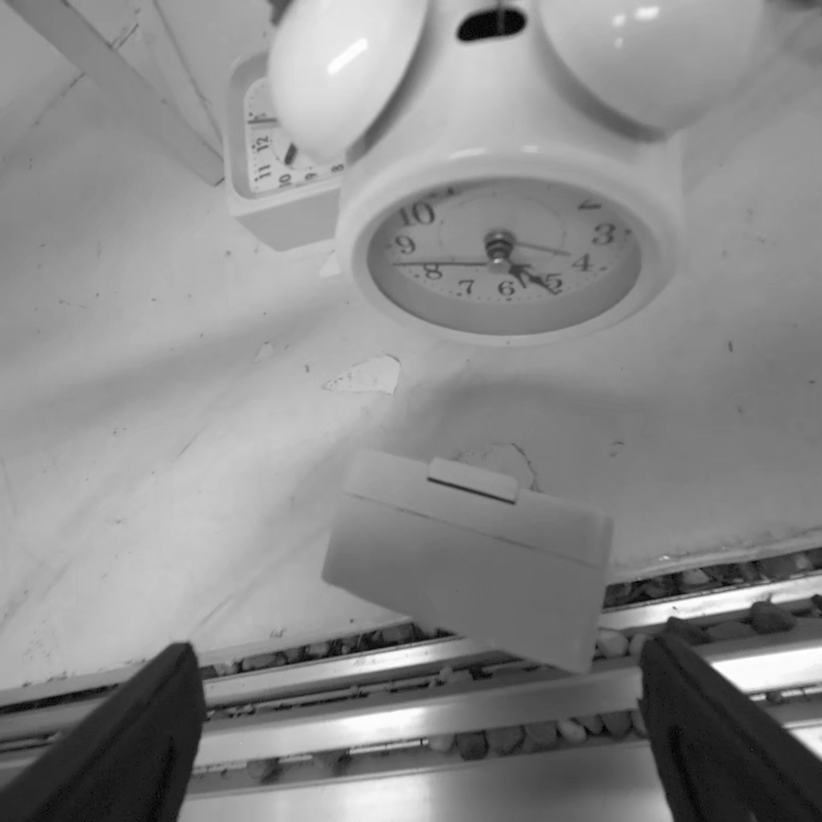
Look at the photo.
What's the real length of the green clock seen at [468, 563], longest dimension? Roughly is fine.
7 centimetres
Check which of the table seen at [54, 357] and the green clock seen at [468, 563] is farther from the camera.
the table
